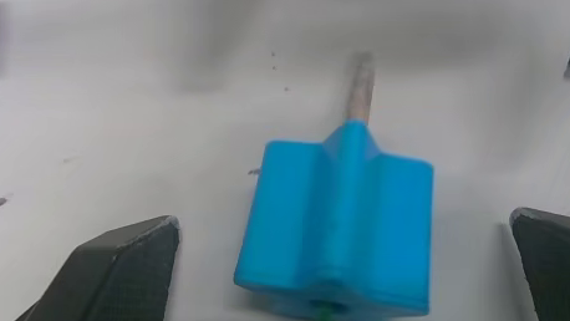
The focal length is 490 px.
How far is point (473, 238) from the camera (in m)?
0.106
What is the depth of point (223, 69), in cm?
12.9
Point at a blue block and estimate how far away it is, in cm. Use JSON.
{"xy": [339, 230], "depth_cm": 7.9}
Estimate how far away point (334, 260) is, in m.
0.077
